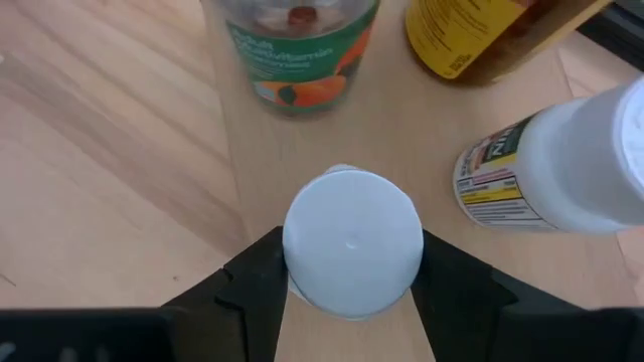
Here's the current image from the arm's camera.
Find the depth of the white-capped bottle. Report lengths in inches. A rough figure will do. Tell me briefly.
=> Looks like 4 in.
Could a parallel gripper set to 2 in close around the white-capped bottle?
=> yes
